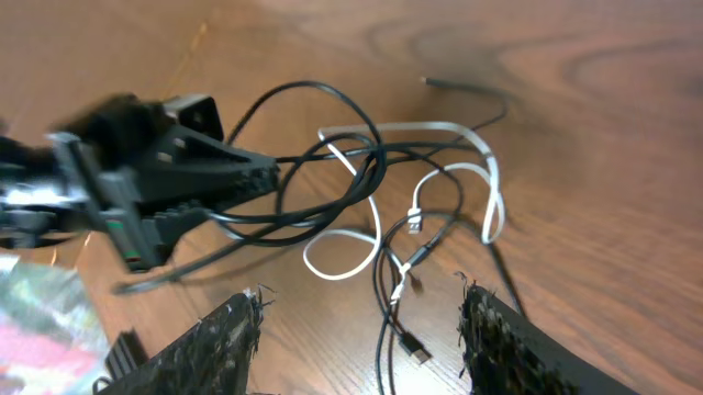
In this photo, of the surface at x=536, y=229 and the surface at x=82, y=64, the more distant one is the surface at x=82, y=64.
The range offset of the surface at x=333, y=371 beyond the surface at x=543, y=351 is 0.34 m.
Out of the surface at x=487, y=53 and the surface at x=108, y=51, the one further from the camera is the surface at x=108, y=51.
The depth of the surface at x=87, y=269 is 0.82 m.
